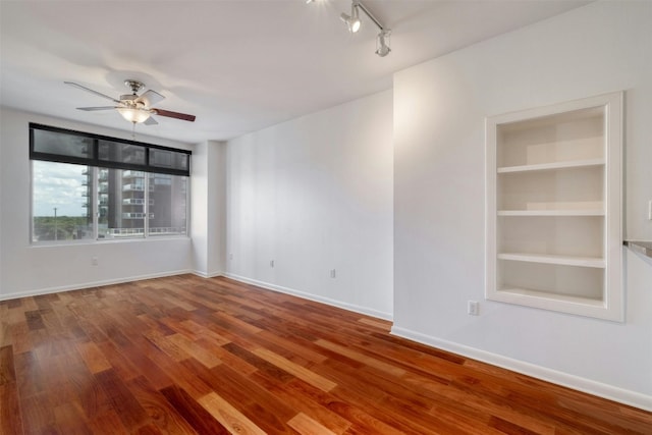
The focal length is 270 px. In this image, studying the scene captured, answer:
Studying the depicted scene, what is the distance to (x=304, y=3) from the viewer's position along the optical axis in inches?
76.5

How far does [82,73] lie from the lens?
287 centimetres

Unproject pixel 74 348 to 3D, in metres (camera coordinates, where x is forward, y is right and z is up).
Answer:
(2.57, -2.35, -1.23)

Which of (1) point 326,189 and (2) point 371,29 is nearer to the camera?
(2) point 371,29

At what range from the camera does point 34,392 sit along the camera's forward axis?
1941 mm

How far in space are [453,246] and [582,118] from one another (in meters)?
1.36

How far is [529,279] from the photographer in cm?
235

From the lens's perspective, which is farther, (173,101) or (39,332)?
(173,101)

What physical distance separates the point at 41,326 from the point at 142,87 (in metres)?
2.93

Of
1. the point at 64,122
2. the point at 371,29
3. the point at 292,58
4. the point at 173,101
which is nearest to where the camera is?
the point at 371,29

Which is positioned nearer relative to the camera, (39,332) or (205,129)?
(39,332)

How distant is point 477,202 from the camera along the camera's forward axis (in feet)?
7.89

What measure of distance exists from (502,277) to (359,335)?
4.84 feet

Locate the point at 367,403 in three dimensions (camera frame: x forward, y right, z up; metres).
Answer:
(1.83, 0.28, -1.24)

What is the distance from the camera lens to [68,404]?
1818 millimetres

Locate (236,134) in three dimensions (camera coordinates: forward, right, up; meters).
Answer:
(5.25, -1.71, 1.58)

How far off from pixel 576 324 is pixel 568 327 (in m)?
0.05

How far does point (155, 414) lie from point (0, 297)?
4.19 m

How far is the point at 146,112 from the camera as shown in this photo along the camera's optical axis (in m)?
3.13

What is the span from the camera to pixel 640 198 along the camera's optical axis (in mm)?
1808

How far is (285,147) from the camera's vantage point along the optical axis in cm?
447

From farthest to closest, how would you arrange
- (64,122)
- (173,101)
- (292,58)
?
1. (64,122)
2. (173,101)
3. (292,58)

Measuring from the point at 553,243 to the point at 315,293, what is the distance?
2845mm
